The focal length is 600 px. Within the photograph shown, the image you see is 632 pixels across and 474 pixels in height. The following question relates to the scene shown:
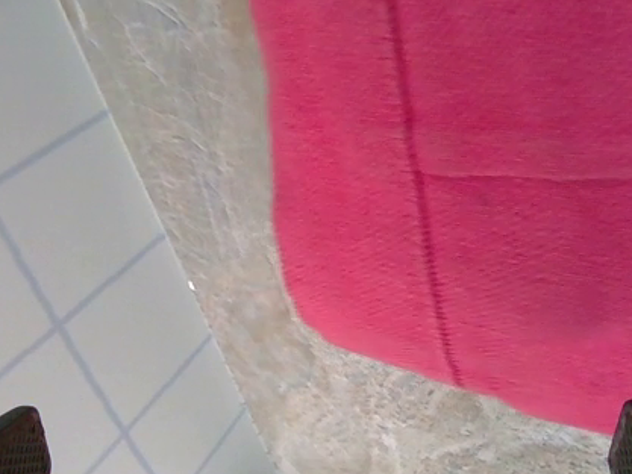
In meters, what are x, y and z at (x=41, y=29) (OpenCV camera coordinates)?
(-0.107, -0.081, 0.231)

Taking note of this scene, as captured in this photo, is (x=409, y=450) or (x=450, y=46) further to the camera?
(x=409, y=450)

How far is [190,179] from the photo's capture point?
0.19 m

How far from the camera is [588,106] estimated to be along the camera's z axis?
10.4cm

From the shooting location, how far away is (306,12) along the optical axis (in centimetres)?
12.5

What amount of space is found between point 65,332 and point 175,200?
101mm

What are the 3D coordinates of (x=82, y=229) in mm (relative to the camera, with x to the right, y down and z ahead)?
(-101, -3, 258)

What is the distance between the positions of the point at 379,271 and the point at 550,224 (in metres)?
0.04

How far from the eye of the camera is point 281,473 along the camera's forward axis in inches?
11.36

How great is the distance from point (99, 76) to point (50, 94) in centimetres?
7.2

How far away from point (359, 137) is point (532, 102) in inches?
1.50

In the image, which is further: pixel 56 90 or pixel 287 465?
pixel 287 465

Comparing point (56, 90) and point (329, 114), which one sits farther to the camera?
point (56, 90)

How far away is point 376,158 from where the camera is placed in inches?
5.19

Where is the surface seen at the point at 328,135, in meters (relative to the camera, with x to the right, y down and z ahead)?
(0.003, -0.023, 0.137)

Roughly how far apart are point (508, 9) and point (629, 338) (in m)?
0.07

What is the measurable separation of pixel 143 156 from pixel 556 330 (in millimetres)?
134

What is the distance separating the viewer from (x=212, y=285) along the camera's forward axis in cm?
21.7

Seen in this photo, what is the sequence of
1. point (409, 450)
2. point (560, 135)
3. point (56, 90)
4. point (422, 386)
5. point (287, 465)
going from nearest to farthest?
1. point (560, 135)
2. point (422, 386)
3. point (409, 450)
4. point (56, 90)
5. point (287, 465)

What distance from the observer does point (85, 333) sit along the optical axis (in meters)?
0.27

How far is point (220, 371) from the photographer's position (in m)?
0.35

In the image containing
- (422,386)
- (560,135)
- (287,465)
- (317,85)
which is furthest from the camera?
(287,465)

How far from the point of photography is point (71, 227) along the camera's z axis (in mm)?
254
